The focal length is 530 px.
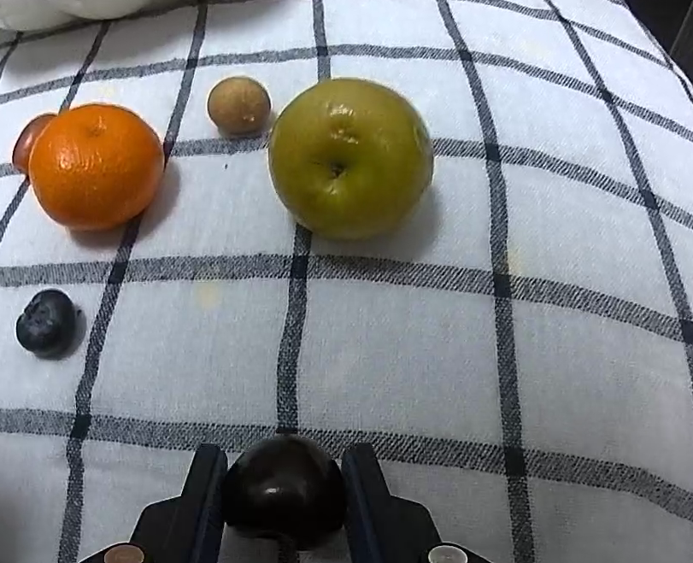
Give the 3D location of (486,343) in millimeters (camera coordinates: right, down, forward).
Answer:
(41, 18, 149)

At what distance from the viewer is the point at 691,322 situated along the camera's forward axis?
0.463ft

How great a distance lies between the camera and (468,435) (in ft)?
0.449

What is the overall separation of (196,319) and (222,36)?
0.146 m

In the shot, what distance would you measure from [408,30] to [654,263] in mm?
143

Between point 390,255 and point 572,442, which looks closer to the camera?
point 572,442

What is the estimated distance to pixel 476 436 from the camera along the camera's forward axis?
0.136m

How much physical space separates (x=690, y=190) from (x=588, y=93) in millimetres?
58

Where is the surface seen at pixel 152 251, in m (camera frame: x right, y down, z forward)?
(-0.065, -0.011, 0.169)

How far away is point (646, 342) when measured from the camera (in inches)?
5.54

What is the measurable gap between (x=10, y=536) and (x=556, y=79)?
262 mm

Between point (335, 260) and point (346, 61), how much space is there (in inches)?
3.84

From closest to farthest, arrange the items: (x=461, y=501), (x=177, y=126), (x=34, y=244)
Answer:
1. (x=461, y=501)
2. (x=34, y=244)
3. (x=177, y=126)

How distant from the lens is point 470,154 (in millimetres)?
183

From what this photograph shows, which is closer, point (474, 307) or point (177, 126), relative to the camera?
point (474, 307)

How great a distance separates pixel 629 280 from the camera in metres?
0.153

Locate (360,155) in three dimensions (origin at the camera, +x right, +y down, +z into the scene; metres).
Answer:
(0.004, -0.033, 0.136)

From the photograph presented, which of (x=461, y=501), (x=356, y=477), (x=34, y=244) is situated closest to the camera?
(x=356, y=477)

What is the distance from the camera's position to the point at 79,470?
5.27 inches

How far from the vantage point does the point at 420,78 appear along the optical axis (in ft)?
0.666

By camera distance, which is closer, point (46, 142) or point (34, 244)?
point (46, 142)

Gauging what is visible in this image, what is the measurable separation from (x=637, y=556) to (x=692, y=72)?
1.652 feet

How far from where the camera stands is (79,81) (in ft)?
0.714
